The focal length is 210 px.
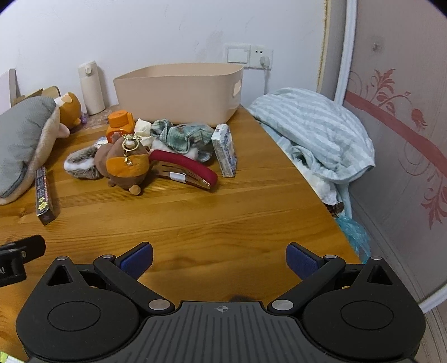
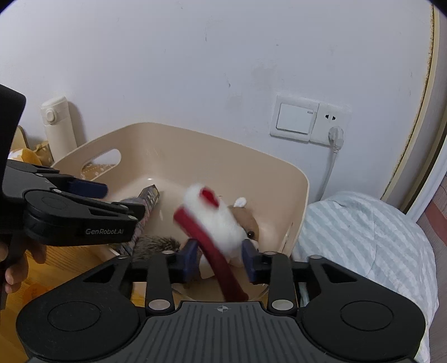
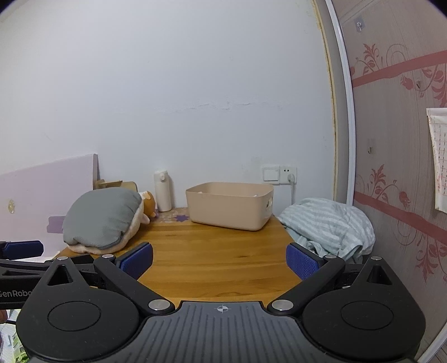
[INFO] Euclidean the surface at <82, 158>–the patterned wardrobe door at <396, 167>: 1320 mm.
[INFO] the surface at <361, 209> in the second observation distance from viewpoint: 317 mm.
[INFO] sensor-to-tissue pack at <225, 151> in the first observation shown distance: 269 mm.
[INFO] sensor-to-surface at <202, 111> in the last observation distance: 860 mm.
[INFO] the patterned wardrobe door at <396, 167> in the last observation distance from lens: 540 mm.
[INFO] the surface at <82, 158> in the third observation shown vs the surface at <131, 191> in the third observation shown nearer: The surface at <131, 191> in the third observation shown.
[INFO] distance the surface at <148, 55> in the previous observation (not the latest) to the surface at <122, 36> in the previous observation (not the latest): 70 mm.
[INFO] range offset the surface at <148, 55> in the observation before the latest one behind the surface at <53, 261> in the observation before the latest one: 69 mm.
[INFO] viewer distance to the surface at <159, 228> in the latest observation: 713 mm.
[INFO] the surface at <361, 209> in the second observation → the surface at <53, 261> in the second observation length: 518 mm.
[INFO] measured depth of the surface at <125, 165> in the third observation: 896 mm.
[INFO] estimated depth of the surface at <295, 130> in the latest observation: 893 mm.
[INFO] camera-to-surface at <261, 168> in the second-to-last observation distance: 268 mm.
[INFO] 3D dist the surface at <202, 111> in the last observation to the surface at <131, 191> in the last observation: 459 mm.
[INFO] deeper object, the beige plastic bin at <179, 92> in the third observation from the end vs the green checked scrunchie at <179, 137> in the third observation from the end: The beige plastic bin.
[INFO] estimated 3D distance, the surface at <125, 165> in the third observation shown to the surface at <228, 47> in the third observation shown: 734 mm.
